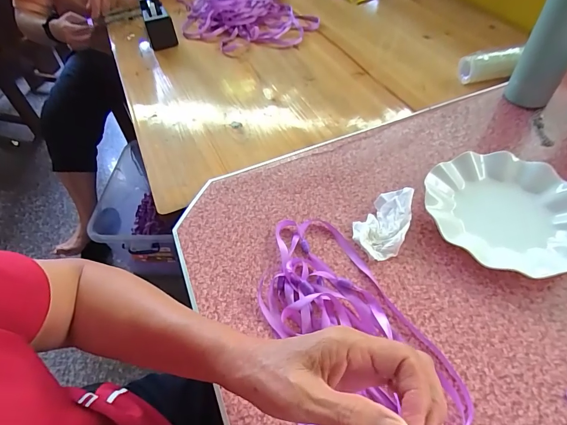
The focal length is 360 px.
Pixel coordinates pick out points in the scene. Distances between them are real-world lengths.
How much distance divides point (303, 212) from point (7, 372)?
13.18 inches

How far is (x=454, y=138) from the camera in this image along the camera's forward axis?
1.769 ft

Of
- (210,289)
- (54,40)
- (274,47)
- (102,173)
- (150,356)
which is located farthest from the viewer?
(102,173)

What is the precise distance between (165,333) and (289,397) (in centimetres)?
13.3

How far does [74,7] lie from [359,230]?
3.954 ft

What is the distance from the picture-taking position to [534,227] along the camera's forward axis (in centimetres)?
42.3

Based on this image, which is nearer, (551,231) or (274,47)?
(551,231)

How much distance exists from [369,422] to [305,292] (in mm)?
191

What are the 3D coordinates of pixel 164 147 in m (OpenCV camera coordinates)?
(-0.211, -0.115, 0.628)

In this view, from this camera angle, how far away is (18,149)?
1.695 meters

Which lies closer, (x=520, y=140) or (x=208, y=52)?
(x=520, y=140)

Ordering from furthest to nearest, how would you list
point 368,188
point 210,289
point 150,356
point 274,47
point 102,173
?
point 102,173
point 274,47
point 368,188
point 210,289
point 150,356

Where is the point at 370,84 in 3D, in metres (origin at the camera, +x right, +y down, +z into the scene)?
(0.170, -0.251, 0.702)

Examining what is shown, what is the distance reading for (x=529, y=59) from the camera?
0.524 m

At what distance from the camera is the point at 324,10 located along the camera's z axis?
915mm

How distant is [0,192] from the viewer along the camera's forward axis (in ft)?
5.091

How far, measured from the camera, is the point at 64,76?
1149 mm

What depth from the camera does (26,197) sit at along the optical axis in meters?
1.505

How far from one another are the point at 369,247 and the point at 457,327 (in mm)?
121

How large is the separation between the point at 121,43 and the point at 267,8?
1.244ft

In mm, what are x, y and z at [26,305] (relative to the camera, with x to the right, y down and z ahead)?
(-198, 72, 274)

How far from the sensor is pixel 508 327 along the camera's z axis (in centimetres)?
36.5

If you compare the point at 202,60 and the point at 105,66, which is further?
the point at 105,66
